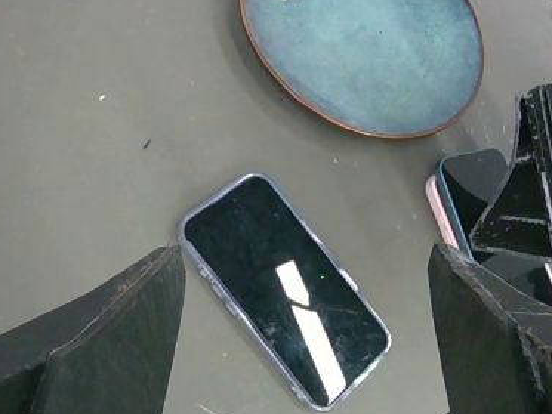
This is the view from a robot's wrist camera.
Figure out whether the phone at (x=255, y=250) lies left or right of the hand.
left
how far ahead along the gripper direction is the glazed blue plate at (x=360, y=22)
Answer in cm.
32.4 cm
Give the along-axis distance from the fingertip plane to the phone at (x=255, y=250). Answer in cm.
12.5 cm
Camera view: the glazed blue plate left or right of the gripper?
right
